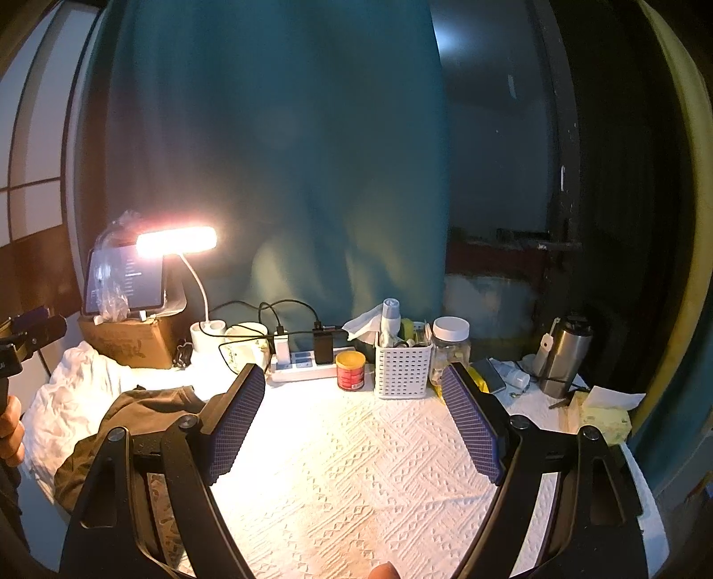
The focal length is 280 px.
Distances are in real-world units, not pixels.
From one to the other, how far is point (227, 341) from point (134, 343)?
0.24 metres

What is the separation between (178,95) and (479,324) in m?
0.86

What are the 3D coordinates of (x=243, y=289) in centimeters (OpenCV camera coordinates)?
(-23.5, -0.3, 55.6)

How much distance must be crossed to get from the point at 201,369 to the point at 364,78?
0.65 meters

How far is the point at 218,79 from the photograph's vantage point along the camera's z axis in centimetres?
34.6

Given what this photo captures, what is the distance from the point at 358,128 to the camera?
0.35m

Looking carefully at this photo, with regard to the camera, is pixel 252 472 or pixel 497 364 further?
pixel 497 364

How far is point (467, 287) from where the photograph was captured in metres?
0.57

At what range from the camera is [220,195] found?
451 mm

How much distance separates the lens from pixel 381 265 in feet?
1.55

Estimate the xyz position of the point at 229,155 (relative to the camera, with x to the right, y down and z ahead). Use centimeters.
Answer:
(-22.1, -24.2, 41.3)

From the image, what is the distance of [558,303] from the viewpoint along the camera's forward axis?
50.2cm

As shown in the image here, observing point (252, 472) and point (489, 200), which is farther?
point (489, 200)

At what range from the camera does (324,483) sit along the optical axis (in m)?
0.33

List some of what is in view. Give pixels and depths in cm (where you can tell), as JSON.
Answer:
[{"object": "white basket", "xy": [403, 370], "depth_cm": 46.5}, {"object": "steel flask", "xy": [564, 356], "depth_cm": 39.2}, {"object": "bare white cloth", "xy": [357, 468], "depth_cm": 35.3}, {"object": "red can", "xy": [351, 370], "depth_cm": 50.0}, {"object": "crumpled white garment", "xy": [76, 401]}, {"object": "jar", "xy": [451, 345], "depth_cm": 44.2}]

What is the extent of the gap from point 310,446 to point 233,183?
47.1 cm

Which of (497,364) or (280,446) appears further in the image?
(497,364)

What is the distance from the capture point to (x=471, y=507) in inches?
10.62
